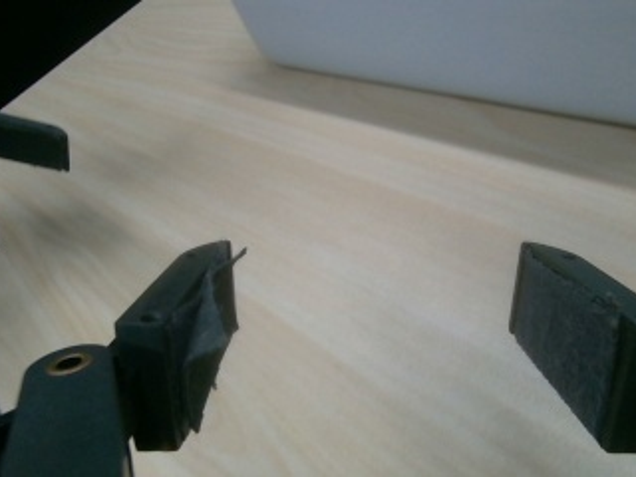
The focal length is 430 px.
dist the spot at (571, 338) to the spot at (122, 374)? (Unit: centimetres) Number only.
7.8

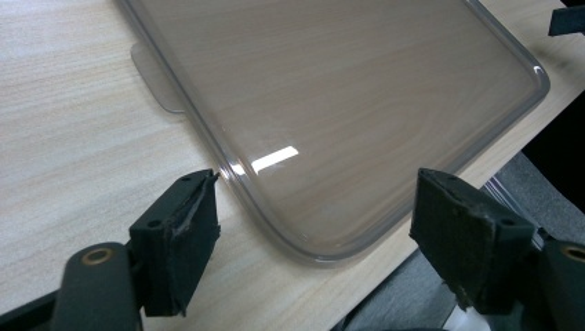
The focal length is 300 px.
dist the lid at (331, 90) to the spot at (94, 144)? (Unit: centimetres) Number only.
12.6

